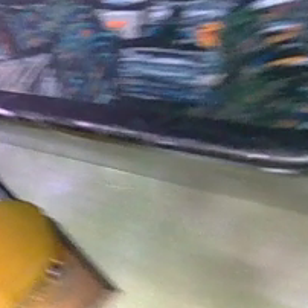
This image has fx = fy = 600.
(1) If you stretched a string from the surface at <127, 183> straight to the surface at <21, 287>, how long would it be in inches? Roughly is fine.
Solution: About 3 in.
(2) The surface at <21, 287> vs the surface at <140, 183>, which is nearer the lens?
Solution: The surface at <21, 287>.
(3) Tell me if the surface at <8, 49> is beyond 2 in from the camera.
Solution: Yes.
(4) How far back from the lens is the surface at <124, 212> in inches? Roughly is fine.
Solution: About 8 in.
